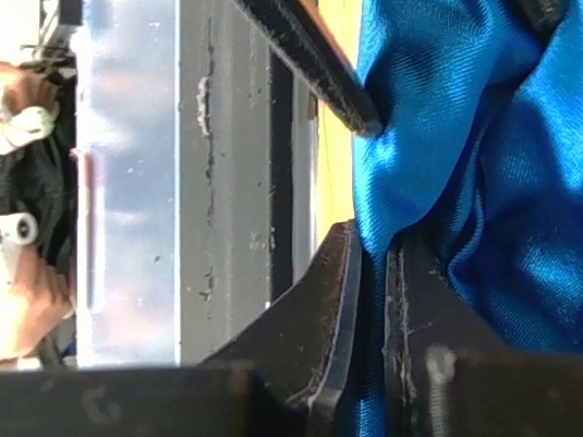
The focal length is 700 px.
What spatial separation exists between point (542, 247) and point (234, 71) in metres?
0.203

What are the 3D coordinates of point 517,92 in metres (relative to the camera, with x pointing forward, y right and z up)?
(0.120, 0.040, 0.022)

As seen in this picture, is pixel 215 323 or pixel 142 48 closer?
pixel 215 323

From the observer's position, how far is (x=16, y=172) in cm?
109.6

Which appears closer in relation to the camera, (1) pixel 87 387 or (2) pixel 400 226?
(1) pixel 87 387

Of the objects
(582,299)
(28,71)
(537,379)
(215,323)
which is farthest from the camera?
(28,71)

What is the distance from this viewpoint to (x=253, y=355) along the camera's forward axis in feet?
0.268

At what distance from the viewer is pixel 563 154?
11.1 cm

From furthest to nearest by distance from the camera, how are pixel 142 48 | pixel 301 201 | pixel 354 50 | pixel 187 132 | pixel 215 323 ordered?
1. pixel 142 48
2. pixel 187 132
3. pixel 215 323
4. pixel 301 201
5. pixel 354 50

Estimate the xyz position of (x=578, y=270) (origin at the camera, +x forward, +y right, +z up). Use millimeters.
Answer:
(114, 48, -9)

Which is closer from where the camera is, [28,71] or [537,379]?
[537,379]

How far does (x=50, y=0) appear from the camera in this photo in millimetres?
822

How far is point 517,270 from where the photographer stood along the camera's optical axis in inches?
5.04

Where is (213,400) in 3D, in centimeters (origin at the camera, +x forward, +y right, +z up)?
(3.5, -0.4, -0.9)

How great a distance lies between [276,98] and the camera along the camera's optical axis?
267mm

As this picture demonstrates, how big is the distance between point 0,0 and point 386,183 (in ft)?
3.305

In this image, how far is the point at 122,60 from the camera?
53.5cm

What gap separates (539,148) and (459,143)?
1.4 centimetres

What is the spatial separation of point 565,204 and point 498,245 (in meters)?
0.020

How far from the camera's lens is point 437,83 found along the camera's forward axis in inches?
4.64

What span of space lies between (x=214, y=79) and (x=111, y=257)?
304mm

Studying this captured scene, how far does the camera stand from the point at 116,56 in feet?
1.858

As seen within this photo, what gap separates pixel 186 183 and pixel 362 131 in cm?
25.0
